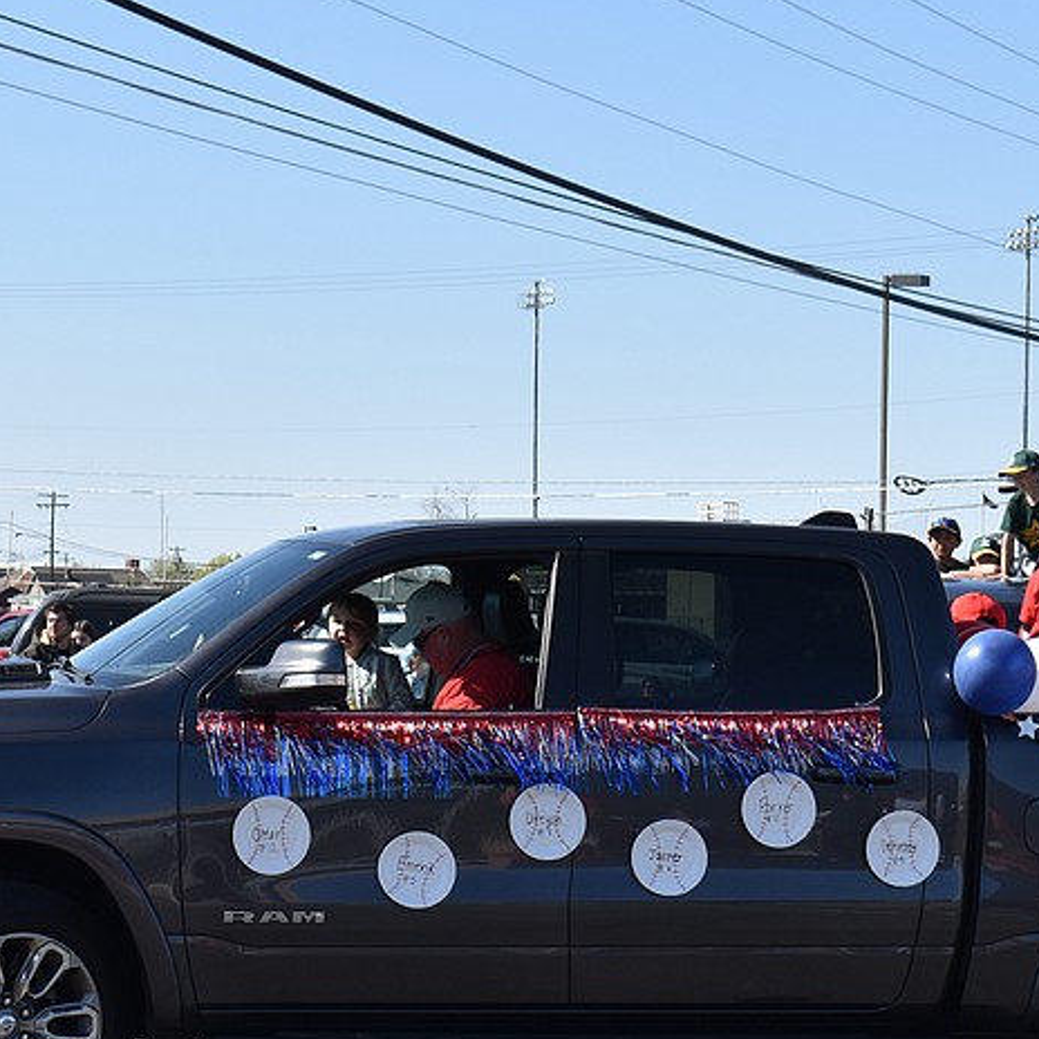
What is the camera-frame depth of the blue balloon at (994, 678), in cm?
857.8
